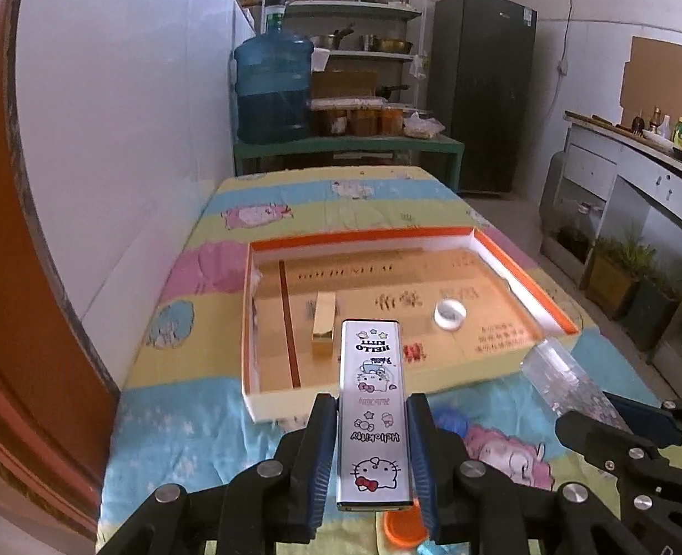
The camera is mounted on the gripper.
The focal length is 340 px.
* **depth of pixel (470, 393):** 24.8 cm
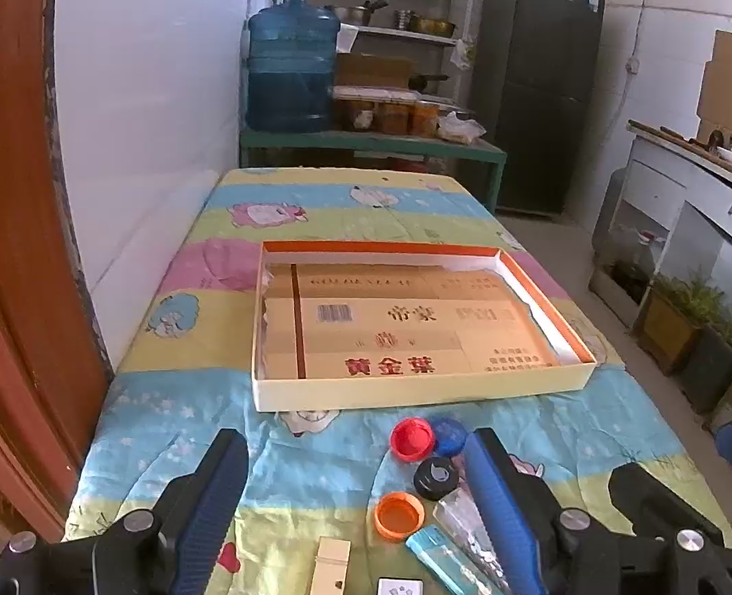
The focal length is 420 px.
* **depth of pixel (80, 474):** 24.6 cm
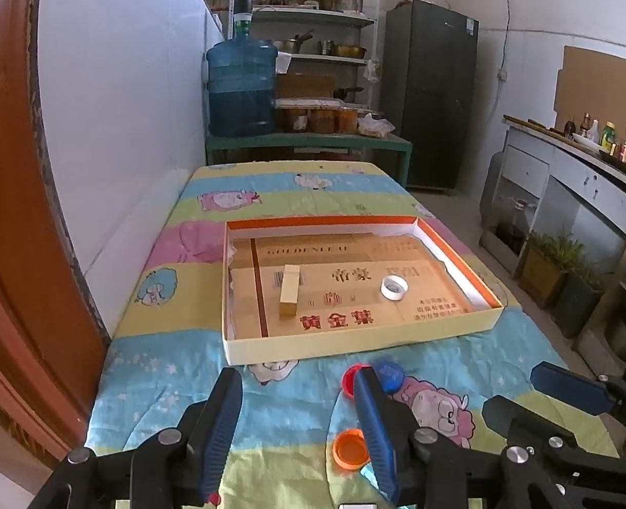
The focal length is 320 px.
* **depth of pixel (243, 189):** 64.0 cm
